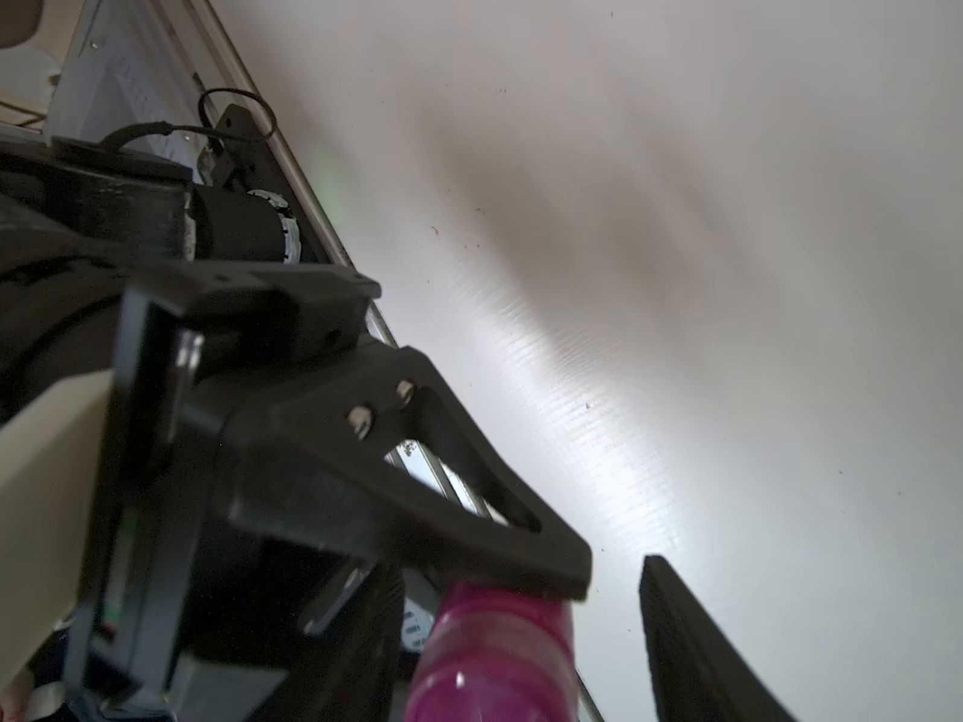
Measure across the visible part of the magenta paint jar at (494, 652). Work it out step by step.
Actual span ≈ 3.0 cm
Opposite edges: (422, 652), (572, 652)
Span in the image = 572 - 422 = 150 px
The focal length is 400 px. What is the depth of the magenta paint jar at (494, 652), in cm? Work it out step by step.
Depth = focal length * actual span / span in the image = 400 * 3.0 / 150 = 8.0 cm
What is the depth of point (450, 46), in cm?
23.4
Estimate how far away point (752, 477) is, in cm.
20.6
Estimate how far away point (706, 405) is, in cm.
20.9
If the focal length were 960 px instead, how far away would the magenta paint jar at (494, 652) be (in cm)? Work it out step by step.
Depth = focal length * actual span / span in the image = 960 * 3.0 / 150 = 19.2 cm
